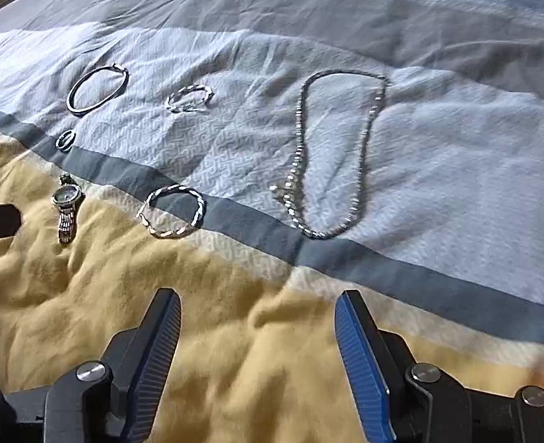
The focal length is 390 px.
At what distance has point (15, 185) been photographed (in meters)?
0.264

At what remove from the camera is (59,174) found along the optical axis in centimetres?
26.8

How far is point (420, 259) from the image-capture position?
0.190 m

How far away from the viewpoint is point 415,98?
0.265 m

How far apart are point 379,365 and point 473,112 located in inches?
9.13

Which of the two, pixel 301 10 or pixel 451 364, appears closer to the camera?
pixel 451 364

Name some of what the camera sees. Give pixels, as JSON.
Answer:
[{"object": "necklace", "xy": [333, 155]}, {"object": "hoop", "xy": [174, 211]}]

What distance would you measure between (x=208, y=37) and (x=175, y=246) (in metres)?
0.243

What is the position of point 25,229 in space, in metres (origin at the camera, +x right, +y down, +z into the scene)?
(-0.176, 0.008, 0.236)

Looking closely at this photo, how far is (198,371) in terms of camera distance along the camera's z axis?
171 mm

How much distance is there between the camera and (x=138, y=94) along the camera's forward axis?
31.0cm

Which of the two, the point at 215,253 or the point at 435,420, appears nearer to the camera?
the point at 435,420

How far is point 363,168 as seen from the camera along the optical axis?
234mm

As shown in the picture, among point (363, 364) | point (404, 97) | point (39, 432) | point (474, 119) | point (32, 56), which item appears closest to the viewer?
point (39, 432)

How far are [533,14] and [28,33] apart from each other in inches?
28.89

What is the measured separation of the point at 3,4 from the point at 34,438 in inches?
65.68

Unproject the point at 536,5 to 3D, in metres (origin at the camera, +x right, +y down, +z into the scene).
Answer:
(0.342, -0.266, 0.346)

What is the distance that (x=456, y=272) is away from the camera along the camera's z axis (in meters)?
0.182
